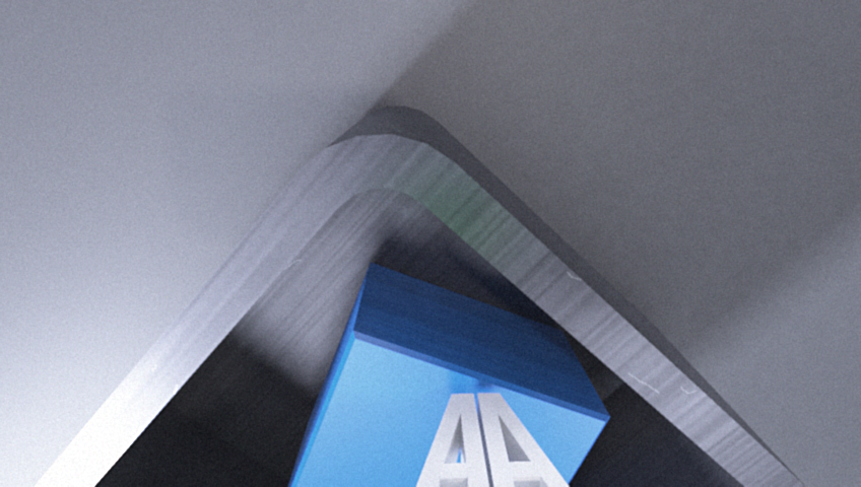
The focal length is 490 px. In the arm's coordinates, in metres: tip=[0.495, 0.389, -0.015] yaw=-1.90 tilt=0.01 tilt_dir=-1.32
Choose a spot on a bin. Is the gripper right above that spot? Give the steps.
Bin: at (316, 296)
Spot straight below the gripper: (472, 394)
Gap right in the picture ≈ -0.043 m
Gap up in the picture ≈ 0.005 m
Picture right, in the arm's axes = (cos(yaw), sin(yaw)) = (cos(-1.90), sin(-1.90)) = (-0.323, -0.946)
Picture up, in the arm's axes = (-sin(yaw), cos(yaw)) = (0.946, -0.323)
Move = gap right × picture right + gap up × picture up = -0.043 × (-0.323, -0.946) + 0.005 × (0.946, -0.323) = (0.019, 0.039) m
Target = tip + move = (0.495, 0.389) + (0.019, 0.039) = (0.514, 0.428) m
Distance to move = √(0.019² + 0.039²) = 0.043 m
Lined up (within 0.02 m)? 0.043 ≥ 0.02, so no
